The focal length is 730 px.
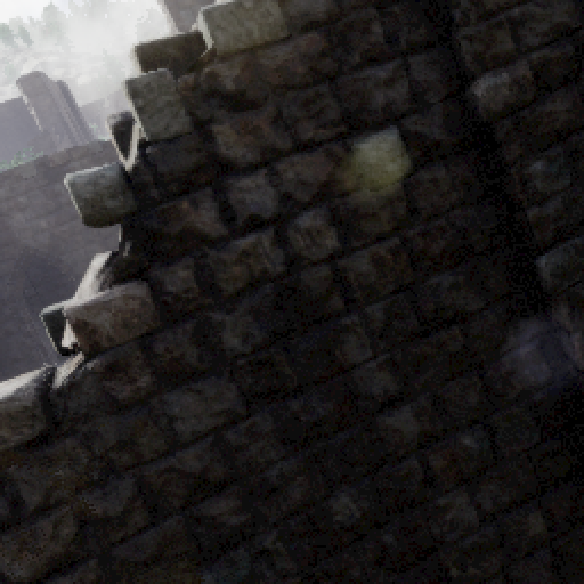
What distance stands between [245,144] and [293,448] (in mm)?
2258

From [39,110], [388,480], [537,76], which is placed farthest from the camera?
[39,110]

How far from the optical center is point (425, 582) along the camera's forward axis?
586 cm

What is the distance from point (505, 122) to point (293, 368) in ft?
8.01

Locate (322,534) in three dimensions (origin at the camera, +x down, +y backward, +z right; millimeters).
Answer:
(1816, -5711, 282)

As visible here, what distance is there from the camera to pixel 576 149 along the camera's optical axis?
537 cm

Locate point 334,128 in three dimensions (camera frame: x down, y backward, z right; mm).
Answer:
(-1224, -5423, 340)

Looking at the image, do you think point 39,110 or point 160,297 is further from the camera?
point 39,110

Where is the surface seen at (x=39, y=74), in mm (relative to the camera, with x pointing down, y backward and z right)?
(-13281, -47400, -14527)

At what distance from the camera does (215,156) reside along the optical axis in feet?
17.6

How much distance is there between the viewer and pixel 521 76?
5.22 meters

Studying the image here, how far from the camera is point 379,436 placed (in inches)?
225

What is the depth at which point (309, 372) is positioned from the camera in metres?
5.59

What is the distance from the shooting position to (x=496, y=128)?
17.4 ft

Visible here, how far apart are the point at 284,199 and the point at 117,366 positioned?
1.61 m

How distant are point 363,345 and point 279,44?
7.58ft

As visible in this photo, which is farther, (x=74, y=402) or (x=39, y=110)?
(x=39, y=110)

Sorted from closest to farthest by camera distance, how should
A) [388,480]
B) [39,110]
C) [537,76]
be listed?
[537,76] < [388,480] < [39,110]

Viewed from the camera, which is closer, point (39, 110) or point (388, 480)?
point (388, 480)

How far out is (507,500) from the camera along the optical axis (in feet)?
19.3

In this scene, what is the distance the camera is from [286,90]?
17.6ft

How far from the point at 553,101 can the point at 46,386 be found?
4.18 meters

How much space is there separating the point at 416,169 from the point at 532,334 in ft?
5.49
